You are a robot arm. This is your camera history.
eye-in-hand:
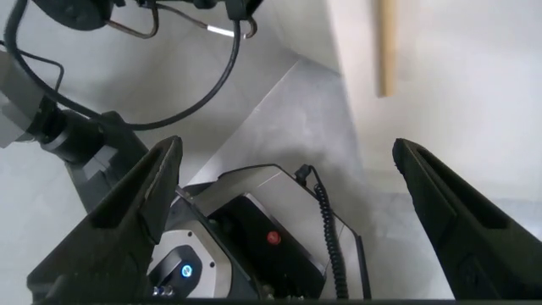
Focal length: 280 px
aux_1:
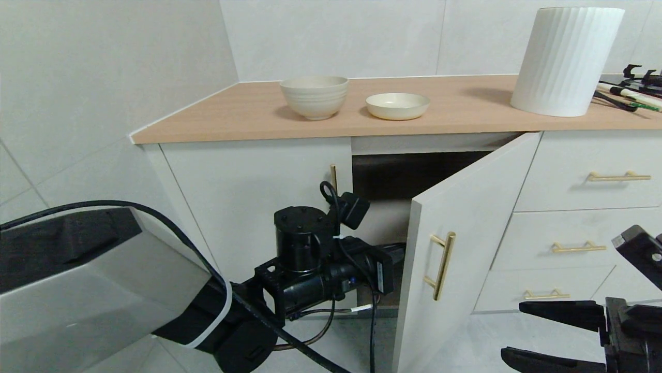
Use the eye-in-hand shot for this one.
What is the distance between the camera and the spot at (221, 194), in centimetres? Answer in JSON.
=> {"result_cm": 81.6}
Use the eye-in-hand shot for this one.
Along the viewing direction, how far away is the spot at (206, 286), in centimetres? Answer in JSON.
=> {"result_cm": 46.9}
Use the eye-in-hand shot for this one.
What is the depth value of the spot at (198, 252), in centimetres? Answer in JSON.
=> {"result_cm": 49.3}
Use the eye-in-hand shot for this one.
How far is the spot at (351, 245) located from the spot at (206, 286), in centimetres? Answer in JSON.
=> {"result_cm": 37.7}
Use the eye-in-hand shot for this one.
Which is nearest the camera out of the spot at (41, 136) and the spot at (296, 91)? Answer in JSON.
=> {"result": "spot at (41, 136)"}
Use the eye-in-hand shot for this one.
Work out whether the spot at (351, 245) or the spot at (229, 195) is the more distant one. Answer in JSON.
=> {"result": "spot at (229, 195)"}
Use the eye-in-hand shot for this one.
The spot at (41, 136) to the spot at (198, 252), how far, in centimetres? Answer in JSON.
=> {"result_cm": 37.7}
